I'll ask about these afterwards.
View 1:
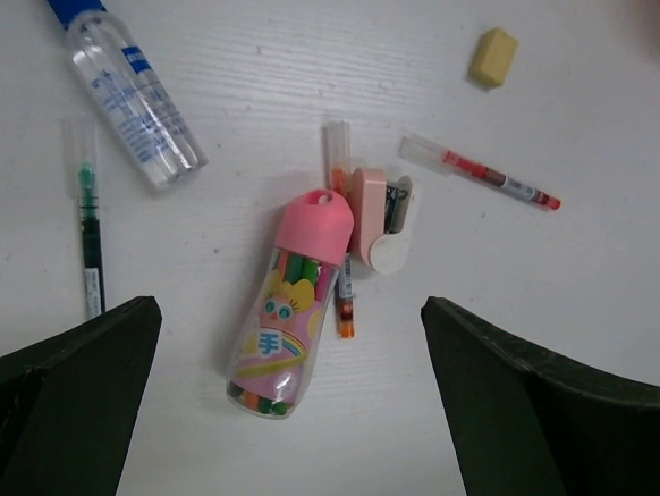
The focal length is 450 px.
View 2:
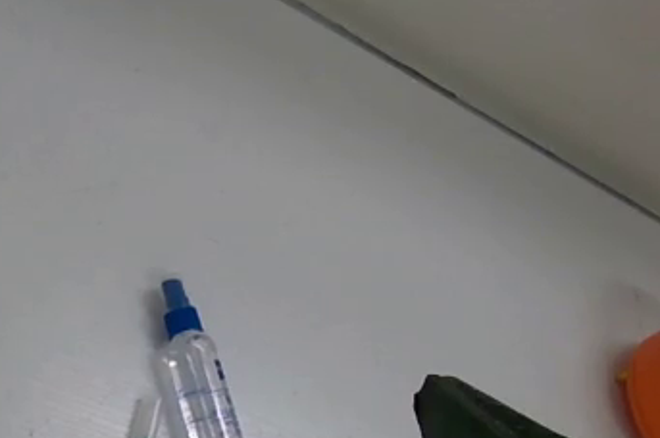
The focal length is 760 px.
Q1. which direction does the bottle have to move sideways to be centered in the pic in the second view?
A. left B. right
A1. B. right

